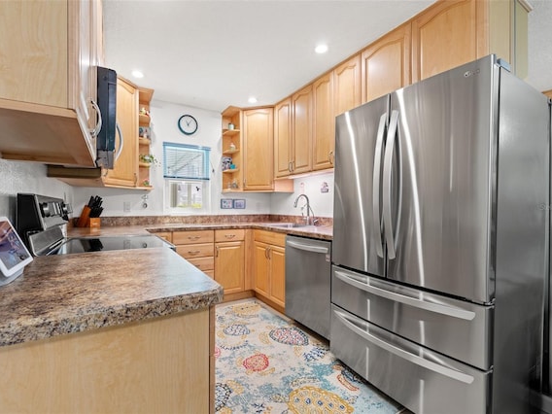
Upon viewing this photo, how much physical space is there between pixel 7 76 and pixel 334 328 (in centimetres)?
212

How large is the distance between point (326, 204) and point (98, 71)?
96.6 inches

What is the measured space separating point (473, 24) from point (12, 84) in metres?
2.11

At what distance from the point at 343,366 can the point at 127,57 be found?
3.00m

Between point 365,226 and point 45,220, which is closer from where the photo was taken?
point 45,220

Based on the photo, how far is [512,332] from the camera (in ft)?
4.43

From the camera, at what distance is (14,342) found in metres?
0.50

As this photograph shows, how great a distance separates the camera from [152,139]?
10.8 ft

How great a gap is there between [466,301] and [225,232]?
235 centimetres

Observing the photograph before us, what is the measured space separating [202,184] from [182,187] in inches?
10.7

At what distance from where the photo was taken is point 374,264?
168 cm

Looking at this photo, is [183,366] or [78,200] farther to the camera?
[78,200]

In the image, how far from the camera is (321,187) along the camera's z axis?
3.19 meters

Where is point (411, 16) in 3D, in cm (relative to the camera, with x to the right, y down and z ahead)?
(90, -128, 189)

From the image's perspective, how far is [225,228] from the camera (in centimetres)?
314

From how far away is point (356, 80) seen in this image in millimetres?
2331

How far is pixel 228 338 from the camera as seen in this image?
2323 mm

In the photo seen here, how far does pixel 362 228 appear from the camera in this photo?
1765mm

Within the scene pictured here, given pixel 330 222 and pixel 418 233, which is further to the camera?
pixel 330 222

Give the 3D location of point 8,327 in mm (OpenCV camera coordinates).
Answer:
(-511, 229, 501)

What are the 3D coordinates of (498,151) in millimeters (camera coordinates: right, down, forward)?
(967, -244, 1252)

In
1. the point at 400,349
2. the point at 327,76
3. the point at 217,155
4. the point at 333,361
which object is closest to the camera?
the point at 400,349

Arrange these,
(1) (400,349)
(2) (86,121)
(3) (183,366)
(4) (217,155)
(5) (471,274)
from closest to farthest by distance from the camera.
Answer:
(3) (183,366)
(2) (86,121)
(5) (471,274)
(1) (400,349)
(4) (217,155)
